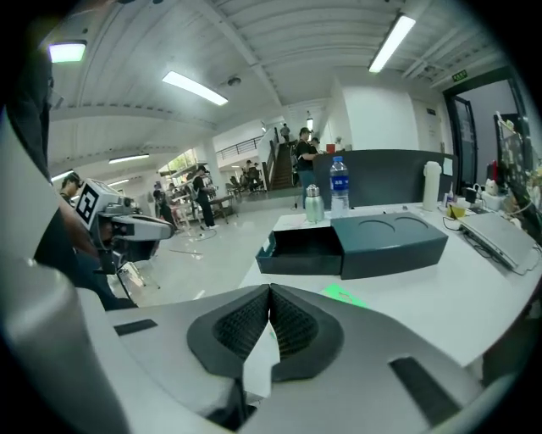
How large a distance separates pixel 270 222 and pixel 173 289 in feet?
6.477

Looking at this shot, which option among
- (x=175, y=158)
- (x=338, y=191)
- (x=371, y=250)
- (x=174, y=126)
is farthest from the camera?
(x=175, y=158)

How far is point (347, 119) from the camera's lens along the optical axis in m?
1.770

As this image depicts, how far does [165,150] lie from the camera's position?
9.813ft

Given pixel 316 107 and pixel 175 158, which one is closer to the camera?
pixel 316 107

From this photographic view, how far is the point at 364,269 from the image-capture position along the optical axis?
191 millimetres

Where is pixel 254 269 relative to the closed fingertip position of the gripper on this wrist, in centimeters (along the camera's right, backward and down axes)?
(-3.4, -18.6, 6.8)

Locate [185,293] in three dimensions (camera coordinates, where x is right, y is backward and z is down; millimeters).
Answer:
(-915, -1100, 793)

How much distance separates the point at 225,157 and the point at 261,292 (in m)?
4.343

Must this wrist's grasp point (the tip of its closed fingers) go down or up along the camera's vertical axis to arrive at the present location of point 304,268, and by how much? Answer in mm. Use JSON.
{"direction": "down", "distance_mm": 43}

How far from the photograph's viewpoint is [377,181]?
42.6cm

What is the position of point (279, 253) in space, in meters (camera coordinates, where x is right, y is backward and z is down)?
(0.021, -0.347, 0.095)

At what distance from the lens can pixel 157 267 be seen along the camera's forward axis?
1597 mm

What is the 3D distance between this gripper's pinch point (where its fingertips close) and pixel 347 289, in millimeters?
178

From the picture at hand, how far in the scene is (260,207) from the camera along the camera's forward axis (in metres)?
3.611

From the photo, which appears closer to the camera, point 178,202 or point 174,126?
point 174,126

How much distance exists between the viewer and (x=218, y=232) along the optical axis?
2555 mm

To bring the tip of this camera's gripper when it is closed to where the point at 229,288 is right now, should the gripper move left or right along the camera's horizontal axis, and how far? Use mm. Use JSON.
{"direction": "left", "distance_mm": 407}

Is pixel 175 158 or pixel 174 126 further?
pixel 175 158

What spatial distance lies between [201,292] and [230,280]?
0.332 m

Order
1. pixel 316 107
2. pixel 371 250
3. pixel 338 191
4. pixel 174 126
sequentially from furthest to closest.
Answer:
pixel 316 107
pixel 174 126
pixel 338 191
pixel 371 250

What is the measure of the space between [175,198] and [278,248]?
4165 millimetres

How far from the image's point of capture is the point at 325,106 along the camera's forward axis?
2774mm

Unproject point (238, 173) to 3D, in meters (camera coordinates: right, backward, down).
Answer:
(-1.071, -3.923, -1.498)

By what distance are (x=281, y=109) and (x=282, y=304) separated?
395.0cm

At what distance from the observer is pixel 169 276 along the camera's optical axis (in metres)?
1.374

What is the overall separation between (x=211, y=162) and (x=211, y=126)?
103.0 centimetres
